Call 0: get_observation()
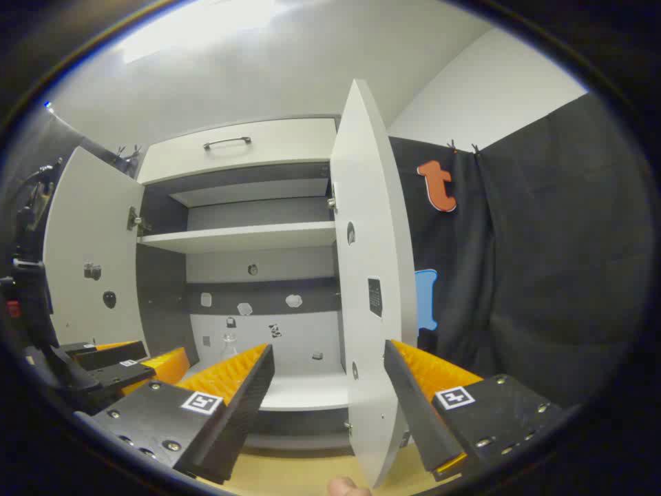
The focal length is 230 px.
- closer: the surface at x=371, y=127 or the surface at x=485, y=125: The surface at x=371, y=127
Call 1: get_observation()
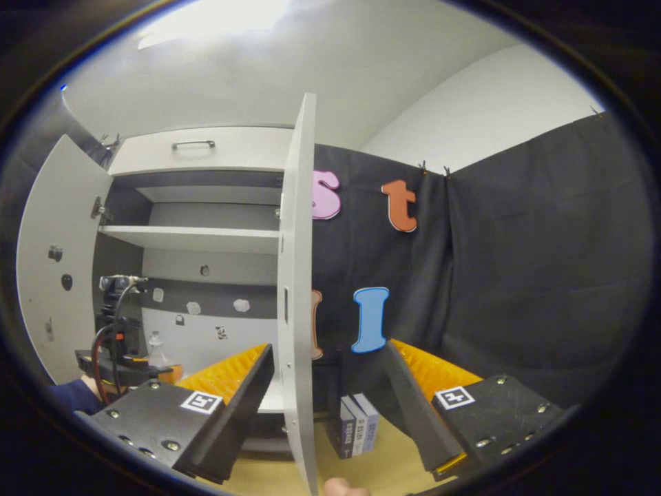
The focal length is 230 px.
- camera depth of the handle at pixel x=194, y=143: 0.410 m
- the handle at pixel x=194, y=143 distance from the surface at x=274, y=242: 0.356 m
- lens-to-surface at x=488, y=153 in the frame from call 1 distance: 0.819 m
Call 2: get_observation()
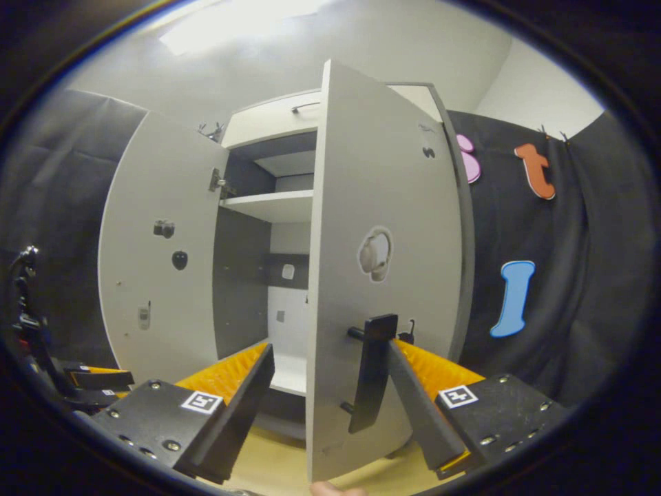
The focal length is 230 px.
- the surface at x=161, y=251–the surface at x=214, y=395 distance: 0.348 m
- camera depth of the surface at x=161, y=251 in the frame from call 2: 0.307 m
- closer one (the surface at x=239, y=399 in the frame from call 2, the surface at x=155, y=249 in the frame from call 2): The surface at x=239, y=399 in the frame from call 2
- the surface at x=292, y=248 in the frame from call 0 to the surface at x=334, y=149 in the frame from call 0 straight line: 0.416 m
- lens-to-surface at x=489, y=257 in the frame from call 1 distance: 0.736 m
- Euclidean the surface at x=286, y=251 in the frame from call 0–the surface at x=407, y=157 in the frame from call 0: 0.700 m
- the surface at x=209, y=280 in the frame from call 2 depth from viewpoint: 0.431 m
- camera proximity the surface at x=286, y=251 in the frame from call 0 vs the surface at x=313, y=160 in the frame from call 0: The surface at x=313, y=160 in the frame from call 0
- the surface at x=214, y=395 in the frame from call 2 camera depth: 0.070 m
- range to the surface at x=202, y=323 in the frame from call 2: 0.394 m
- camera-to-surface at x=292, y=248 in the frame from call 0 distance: 0.724 m
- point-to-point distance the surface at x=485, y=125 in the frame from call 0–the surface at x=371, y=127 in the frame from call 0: 1.210 m
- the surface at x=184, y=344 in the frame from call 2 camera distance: 0.331 m
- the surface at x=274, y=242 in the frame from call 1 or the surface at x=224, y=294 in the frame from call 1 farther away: The surface at x=224, y=294 in the frame from call 1
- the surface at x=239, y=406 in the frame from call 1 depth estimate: 0.068 m
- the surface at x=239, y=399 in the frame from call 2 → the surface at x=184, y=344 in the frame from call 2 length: 0.389 m
